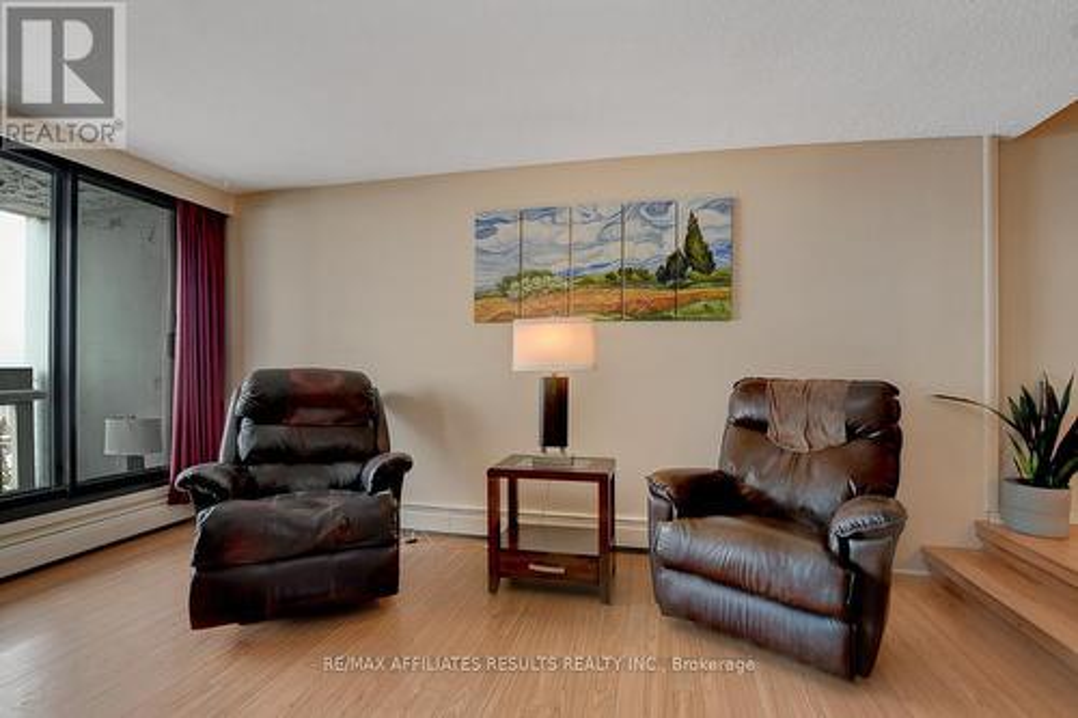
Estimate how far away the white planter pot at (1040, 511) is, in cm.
245.9
